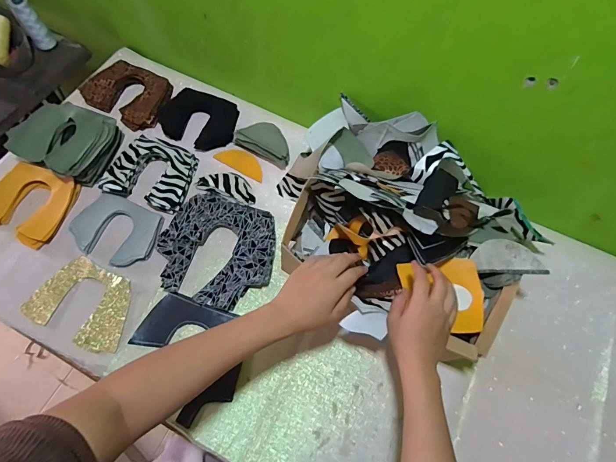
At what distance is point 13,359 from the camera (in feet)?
3.765

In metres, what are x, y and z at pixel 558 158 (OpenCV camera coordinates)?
(0.390, -0.113, 0.561)

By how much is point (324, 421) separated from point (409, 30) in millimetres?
584

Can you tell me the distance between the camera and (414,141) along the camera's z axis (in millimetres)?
593

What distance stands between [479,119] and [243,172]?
0.427m

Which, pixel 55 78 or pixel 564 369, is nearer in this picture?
pixel 564 369

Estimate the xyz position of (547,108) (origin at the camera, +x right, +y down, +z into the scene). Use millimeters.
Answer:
(335, -172, 504)

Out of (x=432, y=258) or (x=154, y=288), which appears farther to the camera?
(x=154, y=288)

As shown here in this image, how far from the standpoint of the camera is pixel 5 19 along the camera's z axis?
740 millimetres

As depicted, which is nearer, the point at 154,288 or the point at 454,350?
the point at 454,350

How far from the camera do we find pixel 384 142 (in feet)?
1.985

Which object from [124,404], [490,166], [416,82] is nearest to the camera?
[124,404]

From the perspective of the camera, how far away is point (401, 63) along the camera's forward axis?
0.543 meters

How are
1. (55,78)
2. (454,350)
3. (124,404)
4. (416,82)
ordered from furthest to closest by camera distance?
(55,78) > (416,82) > (454,350) > (124,404)

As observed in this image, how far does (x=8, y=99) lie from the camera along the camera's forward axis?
741 millimetres

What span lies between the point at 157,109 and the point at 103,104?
0.113 metres

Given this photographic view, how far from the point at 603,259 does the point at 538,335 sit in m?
0.195

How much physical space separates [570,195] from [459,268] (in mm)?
238

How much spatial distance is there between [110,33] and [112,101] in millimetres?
199

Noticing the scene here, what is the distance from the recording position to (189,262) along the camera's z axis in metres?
0.615

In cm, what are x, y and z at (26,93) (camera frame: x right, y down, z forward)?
(-62.5, -30.4, 75.5)

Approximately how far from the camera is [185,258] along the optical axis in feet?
2.011

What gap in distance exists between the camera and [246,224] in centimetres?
62.5
